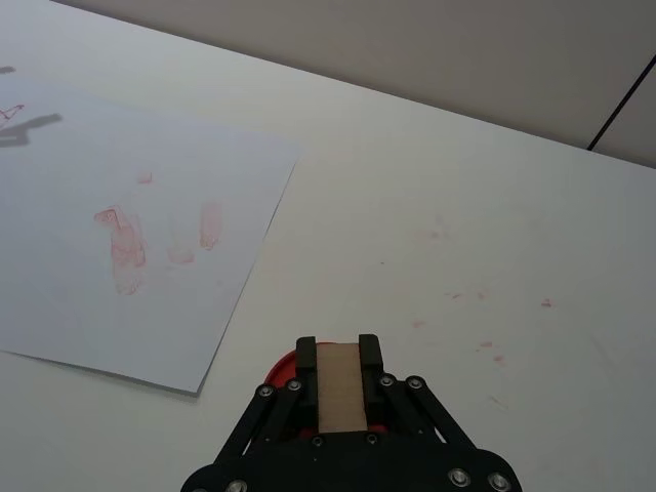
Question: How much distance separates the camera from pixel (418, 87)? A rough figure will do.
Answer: It's roughly 426 mm from the lens.

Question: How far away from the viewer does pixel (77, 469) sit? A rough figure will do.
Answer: Looks like 172 mm.

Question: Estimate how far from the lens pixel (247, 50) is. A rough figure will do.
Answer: Roughly 430 mm from the viewpoint.

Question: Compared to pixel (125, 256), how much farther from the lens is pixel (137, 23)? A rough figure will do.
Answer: 195 mm behind.

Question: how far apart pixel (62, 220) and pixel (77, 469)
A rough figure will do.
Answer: ~142 mm

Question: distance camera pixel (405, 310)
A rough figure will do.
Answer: The camera is 244 mm from pixel (405, 310).

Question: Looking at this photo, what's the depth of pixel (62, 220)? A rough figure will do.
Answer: Maybe 241 mm.

